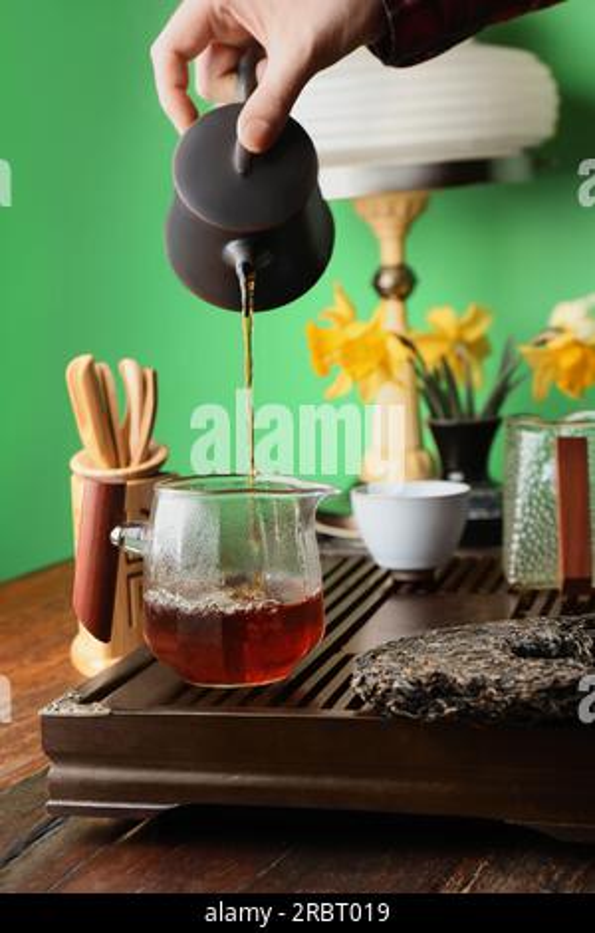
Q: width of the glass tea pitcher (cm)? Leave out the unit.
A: 9.4
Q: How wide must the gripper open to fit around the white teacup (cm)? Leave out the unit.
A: 5.9
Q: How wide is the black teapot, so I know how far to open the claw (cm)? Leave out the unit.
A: 7.6
